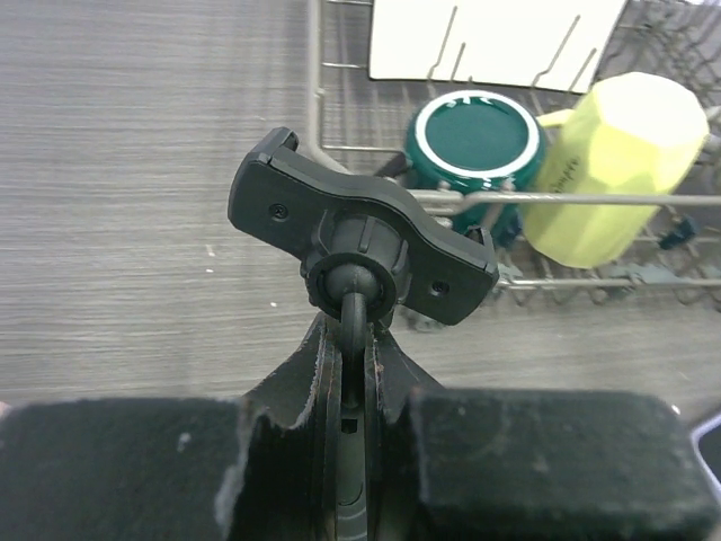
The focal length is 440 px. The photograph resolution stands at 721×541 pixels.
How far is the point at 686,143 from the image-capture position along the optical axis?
23.7 centimetres

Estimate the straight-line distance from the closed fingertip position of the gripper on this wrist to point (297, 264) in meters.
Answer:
0.198

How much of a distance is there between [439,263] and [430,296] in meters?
0.013

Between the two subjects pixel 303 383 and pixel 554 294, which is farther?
pixel 554 294

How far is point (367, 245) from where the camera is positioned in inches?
4.35

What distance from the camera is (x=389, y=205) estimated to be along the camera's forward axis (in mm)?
115

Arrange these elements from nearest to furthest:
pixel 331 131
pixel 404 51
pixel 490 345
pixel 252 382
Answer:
1. pixel 252 382
2. pixel 490 345
3. pixel 404 51
4. pixel 331 131

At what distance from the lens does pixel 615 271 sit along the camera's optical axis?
0.278m

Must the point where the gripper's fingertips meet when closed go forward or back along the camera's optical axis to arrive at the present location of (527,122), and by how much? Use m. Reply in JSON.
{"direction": "forward", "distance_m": 0.104}

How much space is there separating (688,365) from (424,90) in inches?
12.97

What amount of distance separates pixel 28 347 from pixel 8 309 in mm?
34

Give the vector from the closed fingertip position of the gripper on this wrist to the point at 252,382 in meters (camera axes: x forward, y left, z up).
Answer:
(0.147, 0.070, -0.055)

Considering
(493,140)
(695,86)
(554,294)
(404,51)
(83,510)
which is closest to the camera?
(83,510)

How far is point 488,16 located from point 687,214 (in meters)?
0.255

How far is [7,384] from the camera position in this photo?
278mm

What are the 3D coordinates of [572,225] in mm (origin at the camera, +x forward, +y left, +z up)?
(288, -138, 31)

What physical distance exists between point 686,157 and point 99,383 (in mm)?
379

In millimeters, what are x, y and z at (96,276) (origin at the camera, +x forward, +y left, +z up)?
(318, 193, -3)

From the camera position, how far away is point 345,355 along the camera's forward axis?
4.35 inches

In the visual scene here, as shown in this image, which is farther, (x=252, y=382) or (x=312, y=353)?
(x=252, y=382)

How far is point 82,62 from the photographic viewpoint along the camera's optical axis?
0.414 meters

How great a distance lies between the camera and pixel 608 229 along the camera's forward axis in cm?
28.1

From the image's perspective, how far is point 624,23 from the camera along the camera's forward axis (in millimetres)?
540

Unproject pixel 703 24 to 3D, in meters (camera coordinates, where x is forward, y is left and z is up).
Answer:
(0.564, -0.439, 0.320)

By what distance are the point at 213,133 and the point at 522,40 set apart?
11.04 inches

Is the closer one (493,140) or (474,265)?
(474,265)

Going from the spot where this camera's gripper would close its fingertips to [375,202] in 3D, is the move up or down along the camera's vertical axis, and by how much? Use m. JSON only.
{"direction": "up", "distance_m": 0.036}
